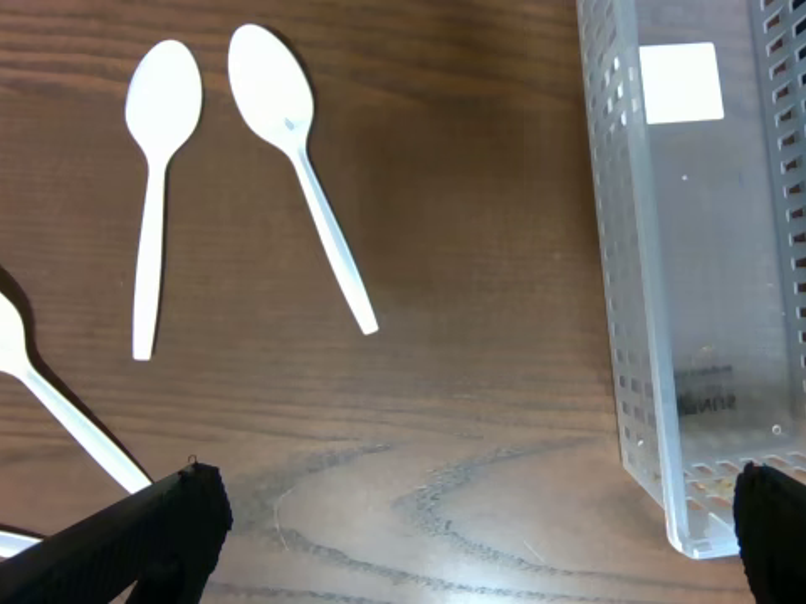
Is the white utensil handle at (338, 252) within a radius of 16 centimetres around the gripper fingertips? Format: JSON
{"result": false}
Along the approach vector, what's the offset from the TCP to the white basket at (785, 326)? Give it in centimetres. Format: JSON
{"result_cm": 20.2}
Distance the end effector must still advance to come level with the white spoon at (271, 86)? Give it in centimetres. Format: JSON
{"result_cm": 24.0}
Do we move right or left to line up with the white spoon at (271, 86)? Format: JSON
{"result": "left"}
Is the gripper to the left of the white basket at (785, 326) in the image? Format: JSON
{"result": true}
